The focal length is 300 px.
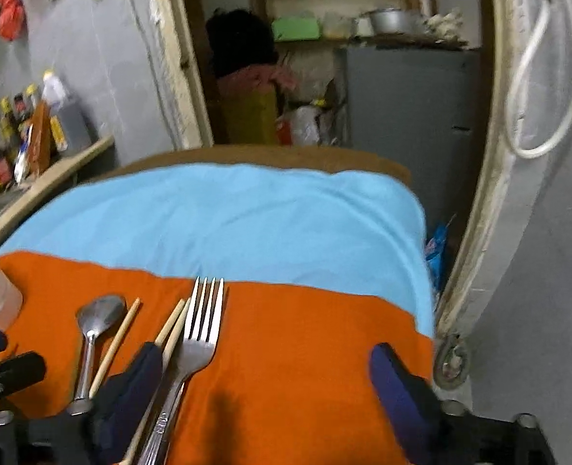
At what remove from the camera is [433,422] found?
61 mm

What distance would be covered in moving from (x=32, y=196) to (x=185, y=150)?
1.280ft

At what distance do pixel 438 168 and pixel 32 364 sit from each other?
1.139 metres

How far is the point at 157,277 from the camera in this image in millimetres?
219

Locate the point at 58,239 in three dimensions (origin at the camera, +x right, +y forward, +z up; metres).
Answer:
(-0.258, 0.268, 0.000)

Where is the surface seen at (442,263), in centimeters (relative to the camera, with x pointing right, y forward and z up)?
(57.4, 97.7, -9.8)

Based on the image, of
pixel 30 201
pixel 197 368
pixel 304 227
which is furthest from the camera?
pixel 30 201

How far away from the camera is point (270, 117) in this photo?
1.486m

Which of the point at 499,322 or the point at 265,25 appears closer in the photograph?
the point at 499,322

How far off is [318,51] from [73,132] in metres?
1.502

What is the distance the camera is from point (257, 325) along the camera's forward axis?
0.179 meters

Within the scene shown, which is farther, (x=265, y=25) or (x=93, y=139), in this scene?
(x=265, y=25)

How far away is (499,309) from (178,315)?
2.848 feet

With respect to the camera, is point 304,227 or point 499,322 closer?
point 304,227

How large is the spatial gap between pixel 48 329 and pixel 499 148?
80.1 cm

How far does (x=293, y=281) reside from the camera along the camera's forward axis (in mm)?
203

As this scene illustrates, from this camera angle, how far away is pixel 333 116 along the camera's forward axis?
154.2 centimetres

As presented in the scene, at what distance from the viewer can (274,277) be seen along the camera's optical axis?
0.680ft

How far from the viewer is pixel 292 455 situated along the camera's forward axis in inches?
4.51

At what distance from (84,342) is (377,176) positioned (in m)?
0.295

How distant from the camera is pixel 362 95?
84.5 cm

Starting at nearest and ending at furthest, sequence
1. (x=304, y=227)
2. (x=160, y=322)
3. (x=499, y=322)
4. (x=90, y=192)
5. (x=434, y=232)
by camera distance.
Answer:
(x=160, y=322) < (x=304, y=227) < (x=90, y=192) < (x=499, y=322) < (x=434, y=232)

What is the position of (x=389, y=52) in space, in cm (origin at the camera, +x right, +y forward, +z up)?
(31.9, 74.5, 55.3)
